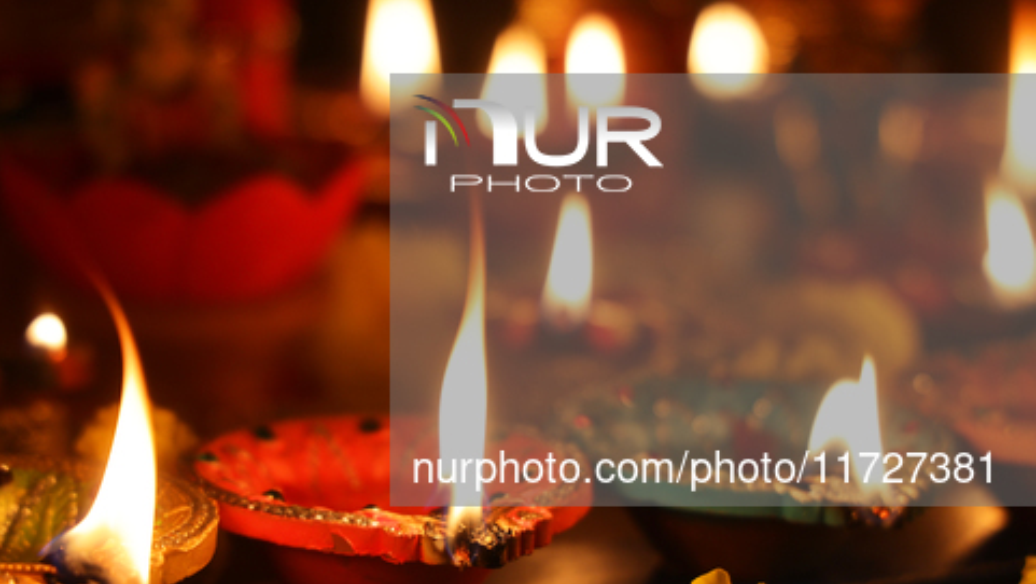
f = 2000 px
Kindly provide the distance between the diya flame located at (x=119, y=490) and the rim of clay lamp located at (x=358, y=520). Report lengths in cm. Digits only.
4.3

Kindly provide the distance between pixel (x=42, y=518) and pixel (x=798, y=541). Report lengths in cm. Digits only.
14.3

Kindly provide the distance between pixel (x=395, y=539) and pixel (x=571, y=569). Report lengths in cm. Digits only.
6.9

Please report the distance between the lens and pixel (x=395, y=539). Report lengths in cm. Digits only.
34.4

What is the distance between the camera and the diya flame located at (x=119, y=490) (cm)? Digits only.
33.2

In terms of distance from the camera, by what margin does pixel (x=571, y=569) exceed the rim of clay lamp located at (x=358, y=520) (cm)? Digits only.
5.4

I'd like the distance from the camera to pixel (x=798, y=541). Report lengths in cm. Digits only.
38.4

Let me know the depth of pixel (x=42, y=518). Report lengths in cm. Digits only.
36.7

